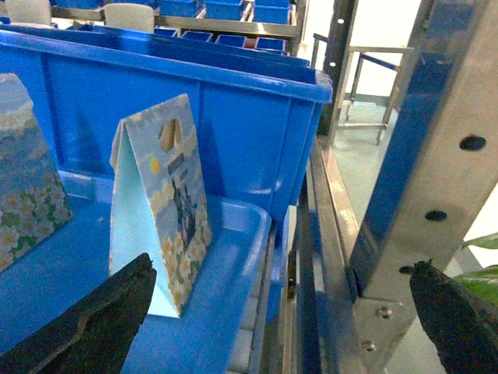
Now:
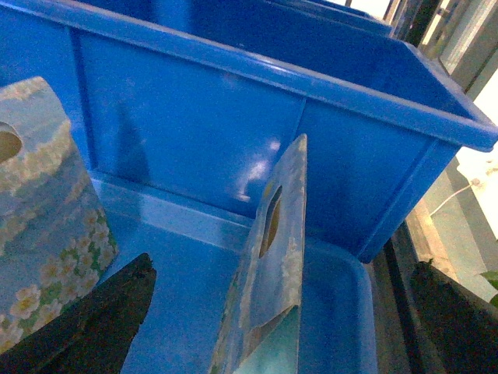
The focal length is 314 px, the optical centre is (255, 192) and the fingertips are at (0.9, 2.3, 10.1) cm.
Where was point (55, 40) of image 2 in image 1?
[31, 64]
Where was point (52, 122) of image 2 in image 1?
[19, 100]
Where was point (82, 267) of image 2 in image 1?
[38, 213]
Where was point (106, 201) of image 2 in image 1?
[69, 187]
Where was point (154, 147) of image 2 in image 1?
[104, 142]
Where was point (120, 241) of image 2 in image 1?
[76, 210]
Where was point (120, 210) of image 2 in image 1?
[81, 194]
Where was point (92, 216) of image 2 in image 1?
[49, 177]
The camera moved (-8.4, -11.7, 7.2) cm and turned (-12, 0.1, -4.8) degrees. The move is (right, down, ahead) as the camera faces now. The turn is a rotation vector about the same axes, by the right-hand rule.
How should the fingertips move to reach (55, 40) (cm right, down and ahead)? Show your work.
Same point in image 1: (31, 64)
Lens distortion: small
Without the rotation = (31, 64) rotated by (12, -0.1, 4.8) degrees = (18, -43)
Shift in y = -43 - 40 = -83 px
Pixels from centre = -43 - 192 = -235 px
Depth = (focal length * move down - pixels from centre * move ahead) / shift = (314 * (-11.7) - (-235) * 7.2) / (-83) = (-3673.8 - (-1692)) / (-83) = -1981.8 / (-83) = 23.9 cm
Right of the camera ≈ -15.4 cm
Down from the camera ≈ -11.6 cm
From the fingertips = (right, down, depth) - fingertips = (-15.4, -11.6, 23.9) - (0.9, 2.3, 10.1) = (-16.3, -13.9, 13.8) cm
Between the fingers? no
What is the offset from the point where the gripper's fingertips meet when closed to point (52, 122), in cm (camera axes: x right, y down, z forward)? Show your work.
Same point in image 1: (19, 100)
Lens distortion: small
Without the rotation = (19, 100) rotated by (12, -0.1, 4.8) degrees = (7, 0)
Shift in y = 0 - 122 = -122 px
Pixels from centre = 0 - 192 = -192 px
Depth = (focal length * move down - pixels from centre * move ahead) / shift = (314 * (-11.7) - (-192) * 7.2) / (-122) = (-3673.8 - (-1382.4)) / (-122) = -2291.4 / (-122) = 18.8 cm
Right of the camera = (x - centre x) * depth / focal length = (52 - 255) * 18.8 / 314 = -12.2 cm
Down from the camera = (y - centre y) * depth / focal length = (122 - 192) * 18.8 / 314 = -4.2 cm
From the fingertips = (right, down, depth) - fingertips = (-12.2, -4.2, 18.8) - (0.9, 2.3, 10.1) = (-13.1, -6.5, 8.7) cm
Between the fingers? no
